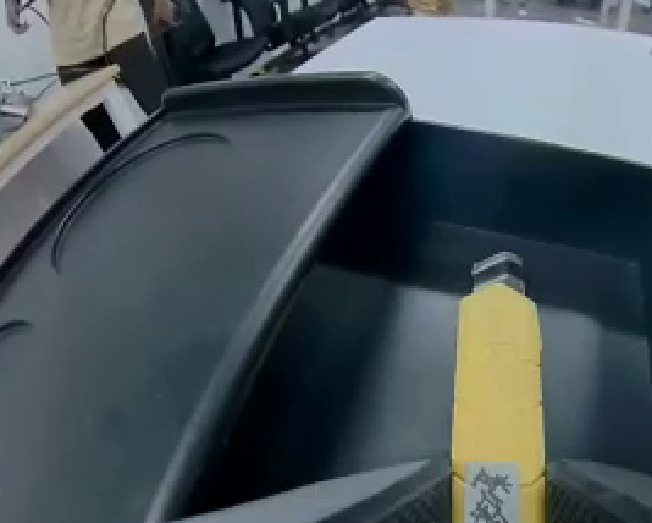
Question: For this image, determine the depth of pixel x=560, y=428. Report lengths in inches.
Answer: About 4.2 inches.

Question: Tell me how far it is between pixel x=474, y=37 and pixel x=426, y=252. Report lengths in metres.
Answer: About 0.433 metres.

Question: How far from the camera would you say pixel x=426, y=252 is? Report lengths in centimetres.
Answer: About 17.3 centimetres.

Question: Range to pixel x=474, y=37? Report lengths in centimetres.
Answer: About 44.4 centimetres.

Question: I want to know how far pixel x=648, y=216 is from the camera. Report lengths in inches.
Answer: About 4.4 inches.

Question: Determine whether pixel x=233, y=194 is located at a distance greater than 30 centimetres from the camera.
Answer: No.

